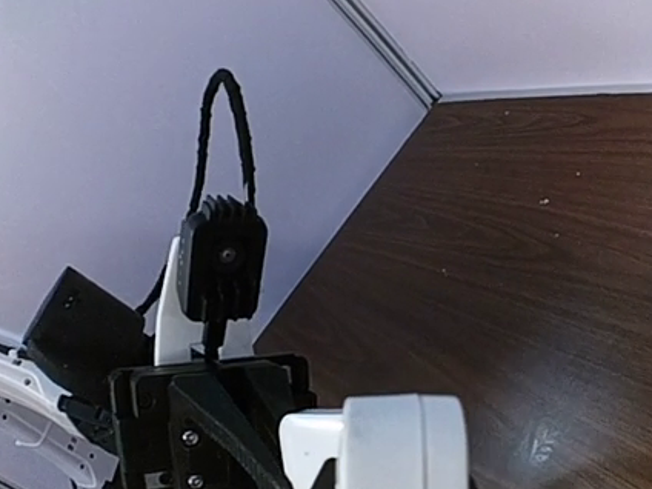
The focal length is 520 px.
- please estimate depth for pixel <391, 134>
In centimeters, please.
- Maybe 92.0cm.
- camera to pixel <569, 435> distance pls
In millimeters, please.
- Looks like 359mm.
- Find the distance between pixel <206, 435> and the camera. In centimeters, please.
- 21.2cm, roughly.
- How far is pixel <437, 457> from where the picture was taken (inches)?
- Around 2.8in.
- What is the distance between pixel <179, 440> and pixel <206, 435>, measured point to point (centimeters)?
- They're about 1.3cm apart.
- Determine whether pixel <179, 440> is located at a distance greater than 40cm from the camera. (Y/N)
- N
